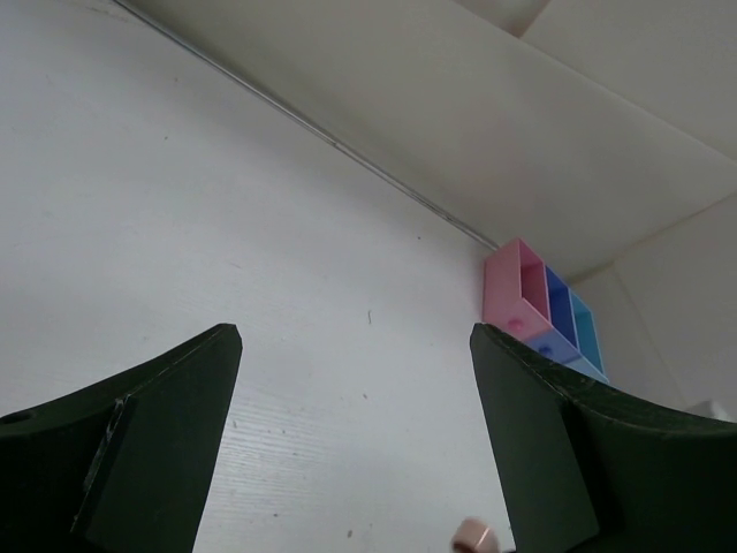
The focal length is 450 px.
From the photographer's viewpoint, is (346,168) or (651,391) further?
(651,391)

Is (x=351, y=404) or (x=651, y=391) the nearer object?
(x=351, y=404)

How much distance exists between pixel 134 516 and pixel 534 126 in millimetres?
720

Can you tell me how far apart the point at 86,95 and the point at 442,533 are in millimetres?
520

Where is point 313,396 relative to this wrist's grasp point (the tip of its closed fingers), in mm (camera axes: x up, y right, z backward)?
(-86, -46, -254)

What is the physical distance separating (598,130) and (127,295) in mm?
679

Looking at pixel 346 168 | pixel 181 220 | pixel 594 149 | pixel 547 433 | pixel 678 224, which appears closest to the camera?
pixel 547 433

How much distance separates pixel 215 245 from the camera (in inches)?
16.21

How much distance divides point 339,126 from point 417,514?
52.7 cm

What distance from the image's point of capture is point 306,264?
18.96 inches

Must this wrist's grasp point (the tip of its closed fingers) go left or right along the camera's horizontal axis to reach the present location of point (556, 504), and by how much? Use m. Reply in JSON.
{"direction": "right", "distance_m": 0.042}

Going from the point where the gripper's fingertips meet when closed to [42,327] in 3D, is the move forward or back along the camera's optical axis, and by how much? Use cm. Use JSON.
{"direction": "forward", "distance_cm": 13.6}

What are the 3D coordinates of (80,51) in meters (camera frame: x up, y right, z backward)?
(0.217, -0.273, -0.418)

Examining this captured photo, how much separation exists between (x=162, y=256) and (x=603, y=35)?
584 millimetres

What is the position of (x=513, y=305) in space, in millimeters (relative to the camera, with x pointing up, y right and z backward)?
(-33, 205, -654)

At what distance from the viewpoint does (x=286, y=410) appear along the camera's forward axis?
378 millimetres

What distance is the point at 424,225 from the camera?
2.335 ft

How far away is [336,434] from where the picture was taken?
1.312 feet

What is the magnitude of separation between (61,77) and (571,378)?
1.552 ft

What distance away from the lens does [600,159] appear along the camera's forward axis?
73.0 centimetres

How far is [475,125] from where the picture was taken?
67.4 centimetres

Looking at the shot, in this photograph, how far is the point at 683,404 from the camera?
75.9 centimetres

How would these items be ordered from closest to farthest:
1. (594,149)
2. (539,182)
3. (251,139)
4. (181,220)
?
(181,220), (251,139), (594,149), (539,182)

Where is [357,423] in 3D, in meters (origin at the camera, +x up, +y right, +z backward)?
(-0.132, -0.013, -0.423)

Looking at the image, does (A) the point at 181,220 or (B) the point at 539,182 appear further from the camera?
(B) the point at 539,182

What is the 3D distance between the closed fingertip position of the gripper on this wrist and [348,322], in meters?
0.34

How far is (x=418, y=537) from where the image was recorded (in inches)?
16.00
